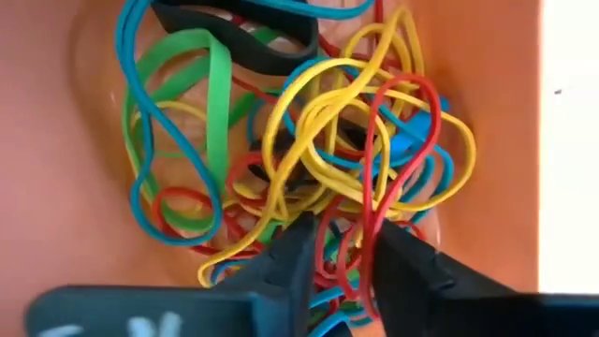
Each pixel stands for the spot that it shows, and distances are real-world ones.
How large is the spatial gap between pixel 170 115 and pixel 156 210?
36mm

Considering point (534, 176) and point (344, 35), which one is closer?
point (534, 176)

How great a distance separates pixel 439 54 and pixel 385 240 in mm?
71

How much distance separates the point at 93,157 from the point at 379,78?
0.354ft

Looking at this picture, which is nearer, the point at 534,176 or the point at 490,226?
the point at 534,176

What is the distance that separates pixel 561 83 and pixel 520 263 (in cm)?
8.9

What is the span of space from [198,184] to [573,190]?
0.189 meters

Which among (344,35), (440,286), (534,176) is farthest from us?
(344,35)

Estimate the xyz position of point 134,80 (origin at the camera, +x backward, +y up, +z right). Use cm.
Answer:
(-9.2, 2.8, -5.1)

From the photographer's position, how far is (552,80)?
13.6cm

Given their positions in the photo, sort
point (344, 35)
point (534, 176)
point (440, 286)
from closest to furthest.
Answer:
point (440, 286), point (534, 176), point (344, 35)

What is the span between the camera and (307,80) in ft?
0.283

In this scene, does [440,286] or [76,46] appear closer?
[440,286]

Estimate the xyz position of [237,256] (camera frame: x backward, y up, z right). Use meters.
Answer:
(-0.114, -0.032, -0.025)

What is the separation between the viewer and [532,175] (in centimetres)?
9.0

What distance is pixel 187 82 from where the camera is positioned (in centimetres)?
10.7

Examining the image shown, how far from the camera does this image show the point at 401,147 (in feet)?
0.329

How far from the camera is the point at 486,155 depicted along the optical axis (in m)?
0.105

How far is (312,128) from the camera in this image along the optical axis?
0.275ft

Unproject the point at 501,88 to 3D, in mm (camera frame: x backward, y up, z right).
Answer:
(-90, 25, 59)

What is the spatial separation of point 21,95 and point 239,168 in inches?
3.17

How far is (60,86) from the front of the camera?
0.104 metres

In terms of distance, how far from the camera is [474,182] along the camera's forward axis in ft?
0.377
